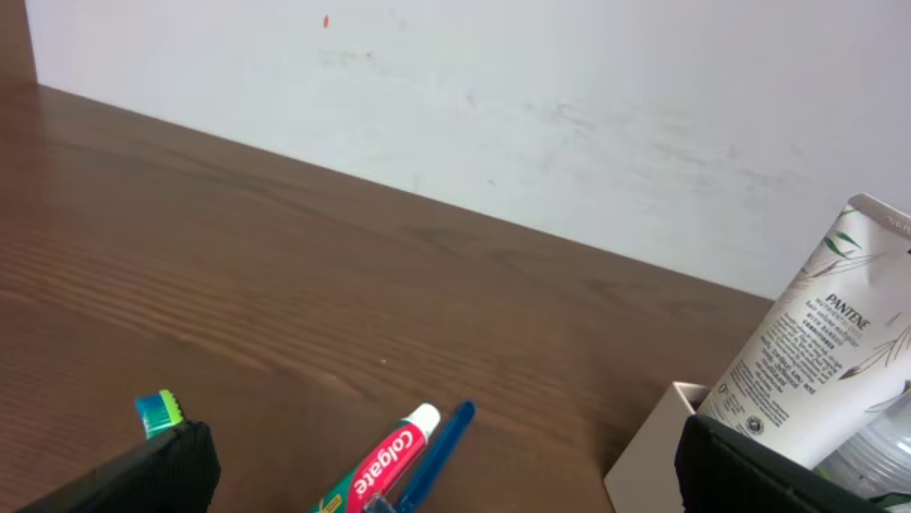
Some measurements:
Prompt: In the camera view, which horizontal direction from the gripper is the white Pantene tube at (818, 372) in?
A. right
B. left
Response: A.

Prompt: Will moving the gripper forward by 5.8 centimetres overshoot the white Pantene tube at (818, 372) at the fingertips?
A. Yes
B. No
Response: B.

